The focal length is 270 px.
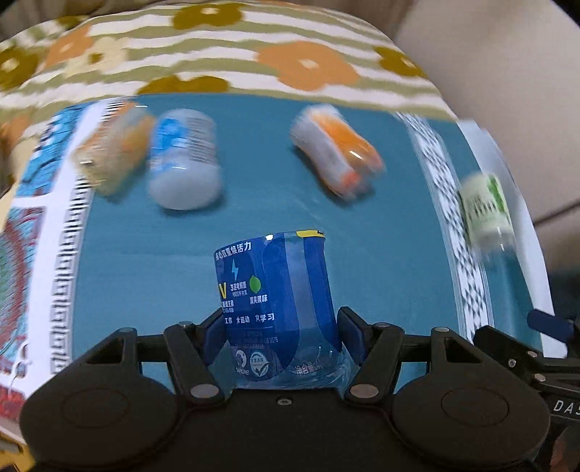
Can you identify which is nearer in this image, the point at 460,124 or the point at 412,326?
the point at 412,326

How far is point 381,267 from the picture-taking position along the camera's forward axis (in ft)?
0.834

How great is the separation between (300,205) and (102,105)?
11.88 inches

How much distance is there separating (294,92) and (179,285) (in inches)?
22.39

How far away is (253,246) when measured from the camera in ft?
0.399

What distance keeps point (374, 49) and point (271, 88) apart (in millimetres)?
529

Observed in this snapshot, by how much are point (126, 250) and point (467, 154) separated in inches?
19.40

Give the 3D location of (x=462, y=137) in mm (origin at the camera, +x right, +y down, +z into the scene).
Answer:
(315, -201, 369)

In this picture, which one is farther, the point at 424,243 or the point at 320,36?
the point at 320,36

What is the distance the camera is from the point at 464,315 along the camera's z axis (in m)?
0.254

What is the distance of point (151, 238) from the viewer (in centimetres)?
22.2

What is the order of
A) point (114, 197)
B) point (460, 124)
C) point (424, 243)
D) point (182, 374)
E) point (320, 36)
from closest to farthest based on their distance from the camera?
point (182, 374) < point (114, 197) < point (424, 243) < point (460, 124) < point (320, 36)

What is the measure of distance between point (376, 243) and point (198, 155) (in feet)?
0.607

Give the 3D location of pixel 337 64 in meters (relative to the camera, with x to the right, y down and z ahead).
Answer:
(0.159, -0.561, 0.655)

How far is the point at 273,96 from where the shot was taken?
561 millimetres

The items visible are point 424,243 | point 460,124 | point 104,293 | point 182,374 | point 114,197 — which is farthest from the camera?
point 460,124

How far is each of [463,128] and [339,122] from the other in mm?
324

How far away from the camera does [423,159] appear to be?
0.320 m

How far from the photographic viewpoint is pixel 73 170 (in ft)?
0.743

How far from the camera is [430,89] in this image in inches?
25.88

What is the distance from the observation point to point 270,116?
293 millimetres

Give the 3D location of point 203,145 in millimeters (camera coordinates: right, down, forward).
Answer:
(-65, -87, 200)

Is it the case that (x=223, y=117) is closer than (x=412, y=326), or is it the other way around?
(x=412, y=326)
